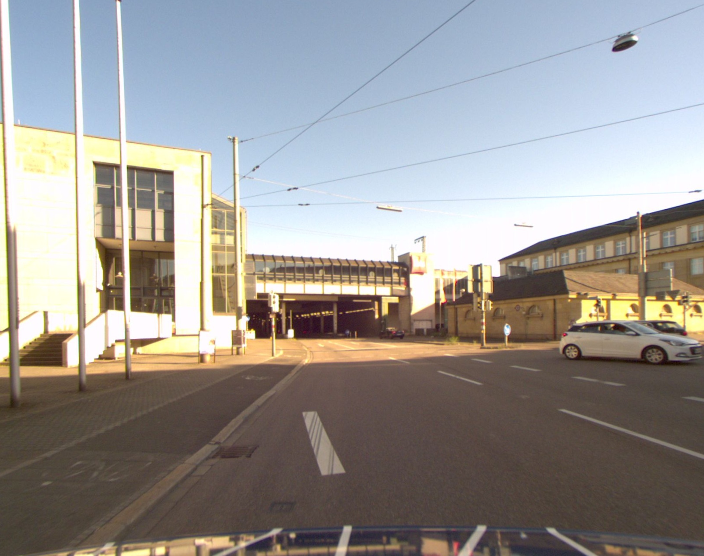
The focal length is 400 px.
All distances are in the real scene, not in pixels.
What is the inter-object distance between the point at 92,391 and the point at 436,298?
58388 mm

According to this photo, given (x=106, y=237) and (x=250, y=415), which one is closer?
(x=250, y=415)

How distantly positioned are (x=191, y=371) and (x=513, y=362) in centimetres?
1192

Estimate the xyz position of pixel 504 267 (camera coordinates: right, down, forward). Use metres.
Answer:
(27.92, -1.64, 74.12)

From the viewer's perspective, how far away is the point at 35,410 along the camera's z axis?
7293mm

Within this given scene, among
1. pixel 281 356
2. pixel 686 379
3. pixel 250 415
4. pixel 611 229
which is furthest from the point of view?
pixel 611 229

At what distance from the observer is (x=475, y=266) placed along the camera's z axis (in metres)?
24.8

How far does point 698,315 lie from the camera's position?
37001 millimetres

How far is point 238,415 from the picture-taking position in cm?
702

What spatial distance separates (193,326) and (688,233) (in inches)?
2157

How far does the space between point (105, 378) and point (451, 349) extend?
57.9 ft

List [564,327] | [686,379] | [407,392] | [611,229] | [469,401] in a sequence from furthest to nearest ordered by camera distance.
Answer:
[611,229]
[564,327]
[686,379]
[407,392]
[469,401]

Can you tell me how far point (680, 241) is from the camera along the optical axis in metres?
48.0

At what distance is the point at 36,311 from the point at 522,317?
34.6 meters

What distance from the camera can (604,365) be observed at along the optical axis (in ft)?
44.2

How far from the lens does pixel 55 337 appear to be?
15810mm

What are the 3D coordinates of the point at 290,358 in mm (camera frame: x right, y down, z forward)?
(-3225, 4165, 19956)

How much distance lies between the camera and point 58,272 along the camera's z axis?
19.9 m

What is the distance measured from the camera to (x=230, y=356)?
19.1 m

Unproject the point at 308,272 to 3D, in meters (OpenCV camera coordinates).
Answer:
(-5.69, -0.55, 51.43)

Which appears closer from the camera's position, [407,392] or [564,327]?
[407,392]

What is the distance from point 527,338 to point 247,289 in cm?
2551

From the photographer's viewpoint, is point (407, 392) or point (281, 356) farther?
point (281, 356)
